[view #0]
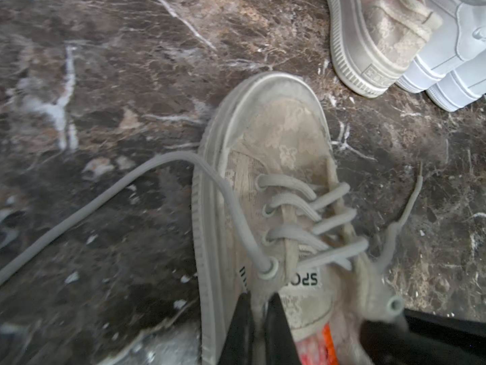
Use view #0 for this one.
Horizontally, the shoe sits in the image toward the right.
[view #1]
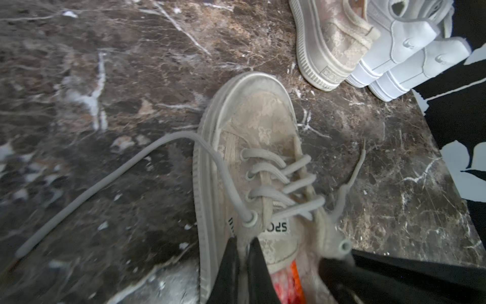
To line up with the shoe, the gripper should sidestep right.
